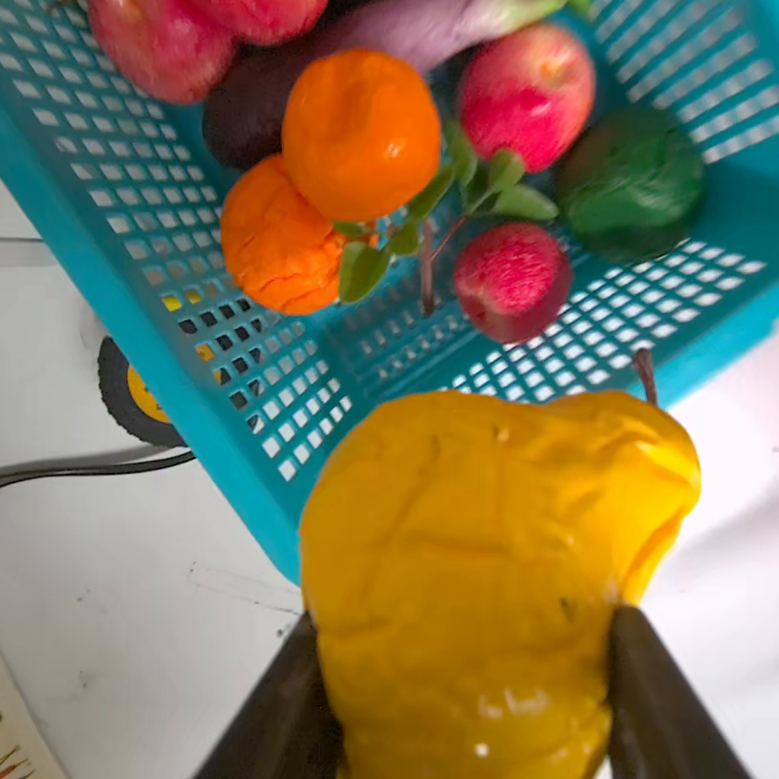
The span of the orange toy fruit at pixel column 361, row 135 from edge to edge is 58 mm.
